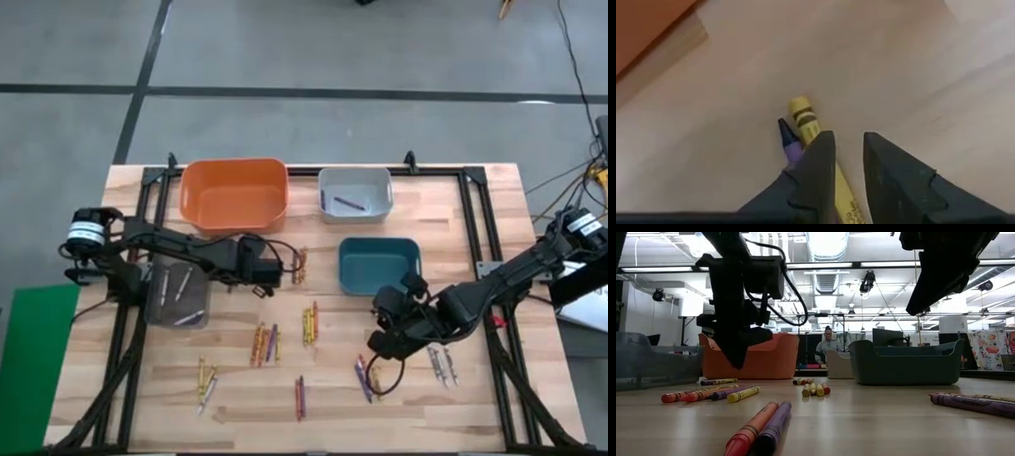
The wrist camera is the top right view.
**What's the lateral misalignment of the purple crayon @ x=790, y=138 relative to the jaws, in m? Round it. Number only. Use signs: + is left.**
+0.02

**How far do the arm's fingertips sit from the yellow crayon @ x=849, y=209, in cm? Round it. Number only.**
4

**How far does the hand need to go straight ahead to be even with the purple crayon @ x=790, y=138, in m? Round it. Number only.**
0.03

